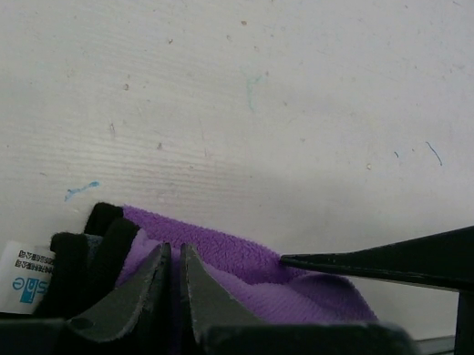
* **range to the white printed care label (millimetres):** 117
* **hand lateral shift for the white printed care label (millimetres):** 51 to the left
